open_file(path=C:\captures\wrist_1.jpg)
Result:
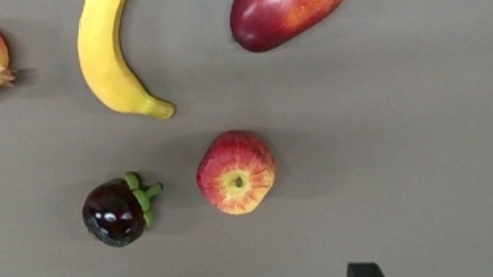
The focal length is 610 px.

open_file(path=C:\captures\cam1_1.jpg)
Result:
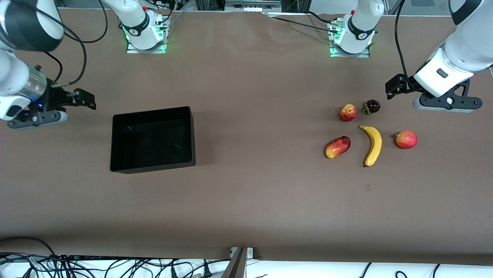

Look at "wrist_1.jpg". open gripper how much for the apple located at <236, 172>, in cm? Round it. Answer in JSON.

{"estimate_cm": 6}

